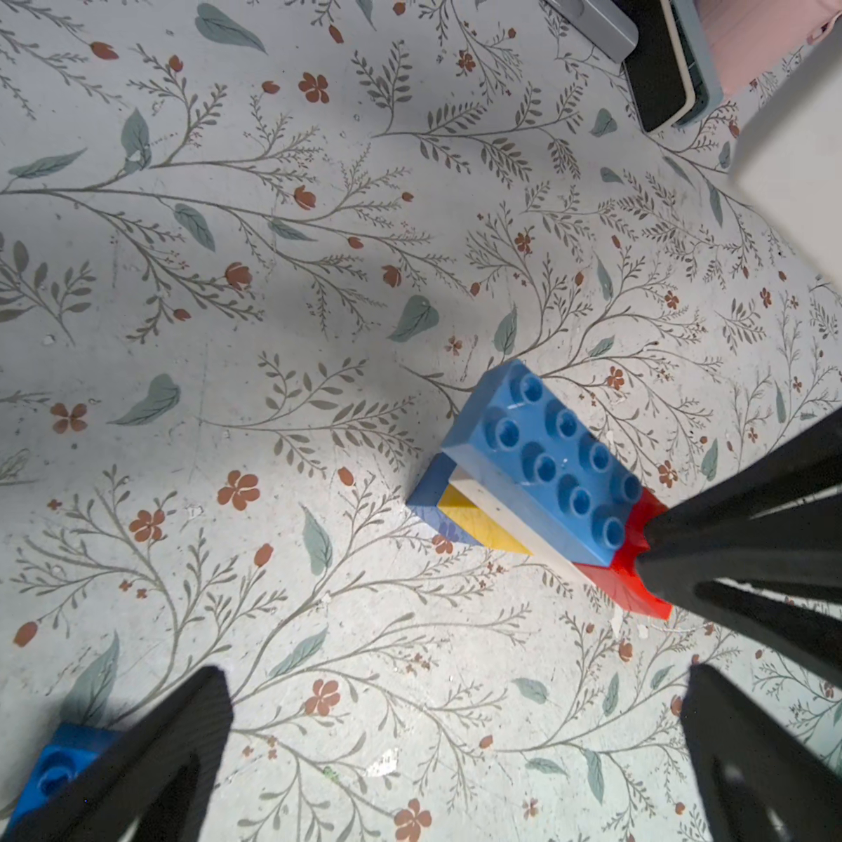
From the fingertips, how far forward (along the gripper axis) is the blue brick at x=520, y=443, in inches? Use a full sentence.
Depth-wise, along the approach, the blue brick at x=520, y=443 lies in front of the fingers by 2.2 inches.
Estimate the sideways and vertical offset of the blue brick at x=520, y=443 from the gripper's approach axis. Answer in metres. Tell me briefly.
Go 0.020 metres to the right and 0.021 metres up.
